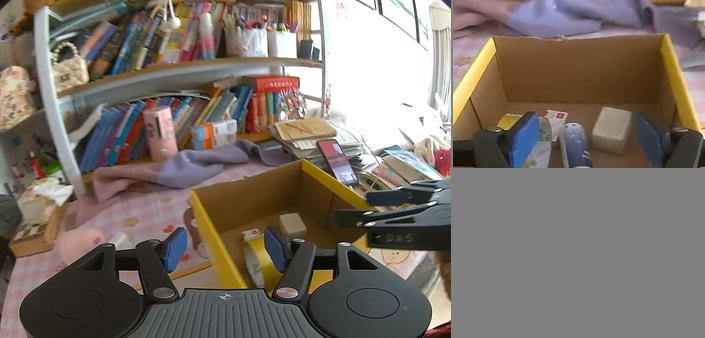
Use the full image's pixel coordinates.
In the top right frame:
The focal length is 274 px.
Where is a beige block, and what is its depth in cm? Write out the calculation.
Location: (610, 130)
Endpoints: (594, 125), (630, 134)
Span in the image = √((630 − 594)² + (134 − 125)²) = 37 px
Real span ≈ 4.6 cm
Depth = focal length × real span ÷ span in the image = 274 × 4.6 ÷ 37 = 34.1 cm
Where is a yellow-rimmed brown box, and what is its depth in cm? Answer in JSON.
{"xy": [679, 79], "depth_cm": 26.5}
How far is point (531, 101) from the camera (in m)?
0.413
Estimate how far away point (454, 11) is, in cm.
61.1
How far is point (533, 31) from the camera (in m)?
0.571
